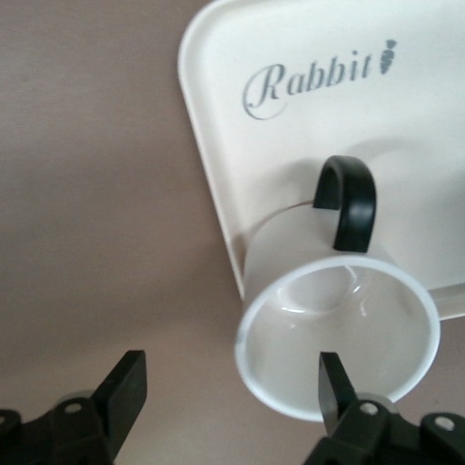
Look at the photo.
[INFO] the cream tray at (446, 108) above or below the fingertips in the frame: above
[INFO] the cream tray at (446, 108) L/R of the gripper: right
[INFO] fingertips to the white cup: 106 mm
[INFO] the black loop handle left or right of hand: right
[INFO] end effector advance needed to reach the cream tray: 59 mm
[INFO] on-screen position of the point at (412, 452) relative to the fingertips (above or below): below
